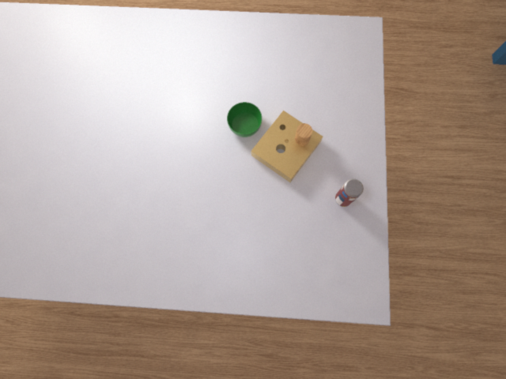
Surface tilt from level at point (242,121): 0°
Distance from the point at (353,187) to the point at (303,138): 21cm
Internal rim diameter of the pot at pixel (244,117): 11cm
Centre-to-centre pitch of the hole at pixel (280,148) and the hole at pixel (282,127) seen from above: 7cm
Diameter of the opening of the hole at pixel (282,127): 2cm
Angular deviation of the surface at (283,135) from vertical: 89°
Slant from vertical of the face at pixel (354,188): 90°
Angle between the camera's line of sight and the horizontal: 75°
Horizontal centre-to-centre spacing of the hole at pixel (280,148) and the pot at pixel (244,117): 15cm
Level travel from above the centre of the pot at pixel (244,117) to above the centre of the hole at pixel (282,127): 12cm
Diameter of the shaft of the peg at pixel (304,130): 5cm
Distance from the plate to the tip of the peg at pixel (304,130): 6cm
